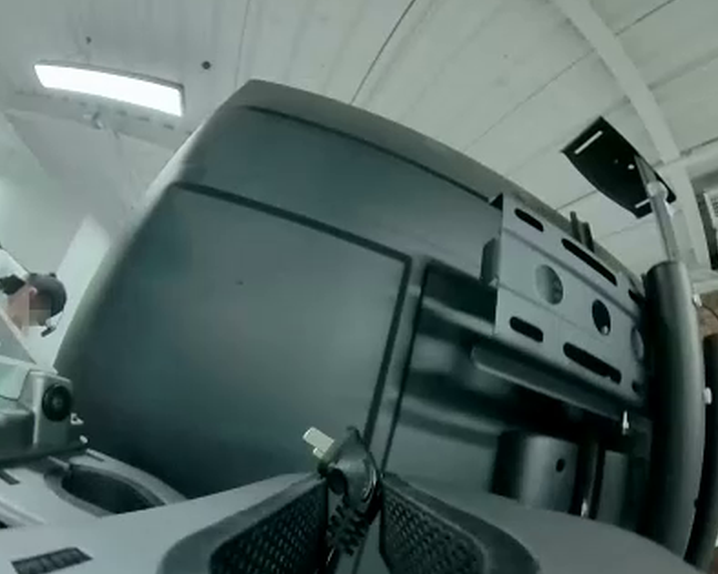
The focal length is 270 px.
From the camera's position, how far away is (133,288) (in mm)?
197

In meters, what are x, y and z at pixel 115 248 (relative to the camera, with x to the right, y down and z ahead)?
(-0.224, -0.044, 0.210)

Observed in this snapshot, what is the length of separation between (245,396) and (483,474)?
8.49 inches

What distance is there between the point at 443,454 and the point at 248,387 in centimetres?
16.8

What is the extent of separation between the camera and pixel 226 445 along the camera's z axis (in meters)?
0.165

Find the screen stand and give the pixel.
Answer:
(667, 416)

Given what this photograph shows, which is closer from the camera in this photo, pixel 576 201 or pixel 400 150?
pixel 400 150

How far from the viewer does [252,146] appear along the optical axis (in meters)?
0.285

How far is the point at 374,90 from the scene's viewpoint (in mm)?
1470

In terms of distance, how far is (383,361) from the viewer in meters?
0.218

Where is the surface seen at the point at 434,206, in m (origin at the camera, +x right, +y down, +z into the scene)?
(0.085, -0.093, 0.310)

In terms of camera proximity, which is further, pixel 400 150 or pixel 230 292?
pixel 400 150

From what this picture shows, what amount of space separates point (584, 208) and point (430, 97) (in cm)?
128.3

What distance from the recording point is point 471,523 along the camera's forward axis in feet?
0.193

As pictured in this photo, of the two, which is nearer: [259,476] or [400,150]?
[259,476]

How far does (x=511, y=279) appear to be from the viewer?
17.2cm

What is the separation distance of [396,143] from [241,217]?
0.757 feet

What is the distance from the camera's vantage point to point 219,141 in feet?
0.918
